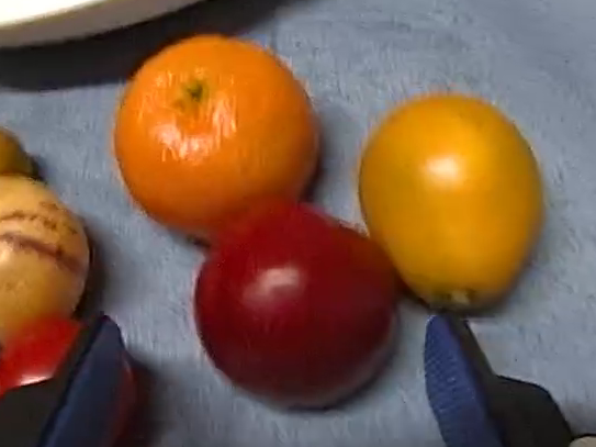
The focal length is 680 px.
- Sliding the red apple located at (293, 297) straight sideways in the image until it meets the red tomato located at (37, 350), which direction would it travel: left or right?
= left
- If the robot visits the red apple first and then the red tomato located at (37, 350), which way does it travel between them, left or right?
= left
